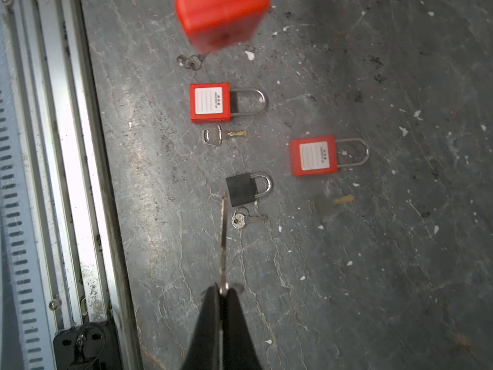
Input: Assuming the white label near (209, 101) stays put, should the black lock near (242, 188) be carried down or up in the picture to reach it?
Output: up
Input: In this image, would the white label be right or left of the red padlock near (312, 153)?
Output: left
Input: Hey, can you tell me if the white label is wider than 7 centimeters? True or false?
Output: false
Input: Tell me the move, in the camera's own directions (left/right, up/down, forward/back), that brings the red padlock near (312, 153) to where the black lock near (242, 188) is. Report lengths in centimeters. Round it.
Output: left: 8 centimeters / down: 4 centimeters / forward: 1 centimeter
